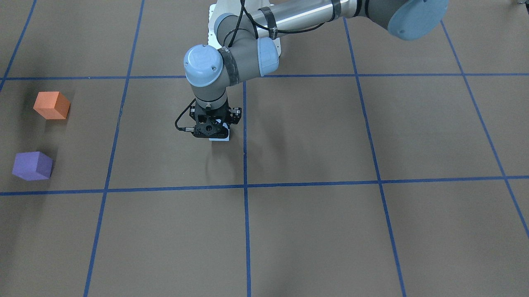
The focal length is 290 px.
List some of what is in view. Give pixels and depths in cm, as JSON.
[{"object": "white pedestal column", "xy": [238, 7], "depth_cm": 91.0}, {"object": "purple foam block", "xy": [32, 166], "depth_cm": 76.5}, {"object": "orange foam block", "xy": [50, 105], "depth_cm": 84.3}]
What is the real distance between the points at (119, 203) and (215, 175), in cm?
27.6
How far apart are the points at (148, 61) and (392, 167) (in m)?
0.892
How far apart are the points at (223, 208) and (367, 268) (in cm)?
42.0
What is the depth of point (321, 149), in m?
0.891
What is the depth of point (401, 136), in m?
0.929
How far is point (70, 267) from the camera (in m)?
0.724
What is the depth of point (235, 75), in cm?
58.5
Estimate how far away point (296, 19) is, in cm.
69.1
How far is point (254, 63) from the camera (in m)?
0.584
